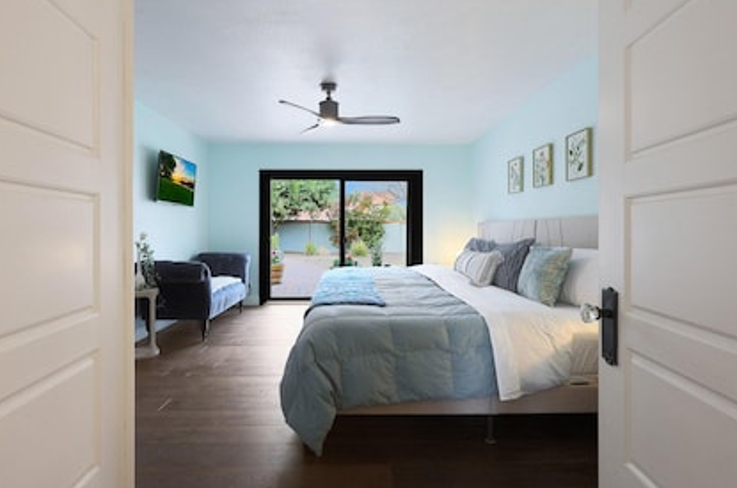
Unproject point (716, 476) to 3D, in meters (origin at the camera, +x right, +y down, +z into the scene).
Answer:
(0.60, 0.40, 0.81)

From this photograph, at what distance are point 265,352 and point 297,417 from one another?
2019 millimetres

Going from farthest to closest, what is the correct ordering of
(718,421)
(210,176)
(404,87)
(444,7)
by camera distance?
(210,176) → (404,87) → (444,7) → (718,421)

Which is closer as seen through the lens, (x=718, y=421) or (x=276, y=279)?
(x=718, y=421)

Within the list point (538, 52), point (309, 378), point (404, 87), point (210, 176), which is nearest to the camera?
point (309, 378)

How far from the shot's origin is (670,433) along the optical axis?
0.93 metres

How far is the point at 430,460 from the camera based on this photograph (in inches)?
89.5

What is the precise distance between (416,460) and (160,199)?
4052 millimetres

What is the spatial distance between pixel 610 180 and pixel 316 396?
5.45ft

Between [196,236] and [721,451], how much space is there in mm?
6227

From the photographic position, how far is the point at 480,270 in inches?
149

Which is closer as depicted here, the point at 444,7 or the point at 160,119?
the point at 444,7

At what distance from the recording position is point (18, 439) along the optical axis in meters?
0.77

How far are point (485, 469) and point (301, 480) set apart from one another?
876 millimetres

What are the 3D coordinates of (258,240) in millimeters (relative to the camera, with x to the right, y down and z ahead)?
(-1658, -57, 6733)

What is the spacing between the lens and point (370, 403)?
2.30m

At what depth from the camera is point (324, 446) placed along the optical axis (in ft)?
7.87

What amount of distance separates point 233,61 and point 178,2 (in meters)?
0.89

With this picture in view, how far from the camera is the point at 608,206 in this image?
1182mm

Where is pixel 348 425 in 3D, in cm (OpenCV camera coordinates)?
(-12, 105, 265)

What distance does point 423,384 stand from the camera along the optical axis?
2331 mm

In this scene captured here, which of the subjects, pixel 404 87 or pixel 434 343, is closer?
pixel 434 343

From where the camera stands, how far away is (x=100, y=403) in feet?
3.43
